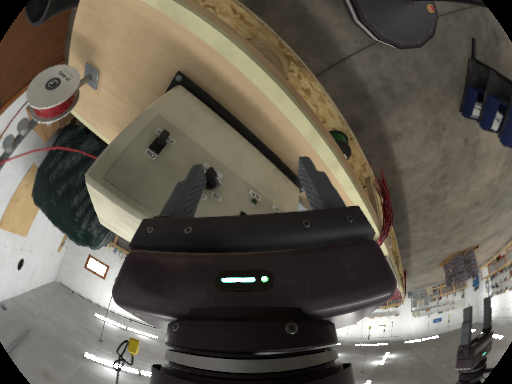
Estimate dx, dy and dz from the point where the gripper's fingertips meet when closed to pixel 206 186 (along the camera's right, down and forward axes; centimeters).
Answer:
(-8.0, 1.2, 13.4)

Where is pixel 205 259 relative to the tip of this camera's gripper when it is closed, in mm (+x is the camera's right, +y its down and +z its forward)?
(-14, 45, -103)

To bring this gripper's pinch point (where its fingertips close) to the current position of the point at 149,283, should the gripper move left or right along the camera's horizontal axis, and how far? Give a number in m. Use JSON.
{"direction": "left", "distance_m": 0.033}

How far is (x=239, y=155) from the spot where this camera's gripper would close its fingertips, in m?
0.25

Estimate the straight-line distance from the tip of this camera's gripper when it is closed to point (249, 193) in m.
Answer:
0.22

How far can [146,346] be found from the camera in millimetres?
3161

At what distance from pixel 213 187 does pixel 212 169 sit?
3.2cm

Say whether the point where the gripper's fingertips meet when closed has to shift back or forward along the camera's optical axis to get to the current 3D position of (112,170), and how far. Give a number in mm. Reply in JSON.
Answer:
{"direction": "forward", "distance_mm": 34}

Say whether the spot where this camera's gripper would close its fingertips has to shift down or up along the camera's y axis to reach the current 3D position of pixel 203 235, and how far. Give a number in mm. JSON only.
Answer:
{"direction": "down", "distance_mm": 39}

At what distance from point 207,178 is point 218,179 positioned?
0.02m

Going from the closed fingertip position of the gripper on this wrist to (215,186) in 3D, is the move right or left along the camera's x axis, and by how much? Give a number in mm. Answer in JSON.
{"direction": "left", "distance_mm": 64}

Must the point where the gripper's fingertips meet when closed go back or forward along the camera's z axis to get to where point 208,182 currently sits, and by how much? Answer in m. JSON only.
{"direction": "forward", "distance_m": 0.140}

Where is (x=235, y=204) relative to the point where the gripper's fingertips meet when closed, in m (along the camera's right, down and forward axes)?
(-0.035, 0.045, 0.181)

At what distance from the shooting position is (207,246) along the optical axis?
65 mm

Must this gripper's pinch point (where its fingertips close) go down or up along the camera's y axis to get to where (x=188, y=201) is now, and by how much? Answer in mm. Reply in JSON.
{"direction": "down", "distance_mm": 28}

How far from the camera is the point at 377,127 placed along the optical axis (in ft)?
3.68

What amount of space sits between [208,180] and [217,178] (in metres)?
0.02

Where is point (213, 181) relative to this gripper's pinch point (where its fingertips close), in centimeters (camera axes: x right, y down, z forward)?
(-6.7, 0.3, 13.2)

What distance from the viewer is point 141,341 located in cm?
332.8

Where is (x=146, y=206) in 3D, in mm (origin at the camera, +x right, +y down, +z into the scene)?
(-156, 21, 222)
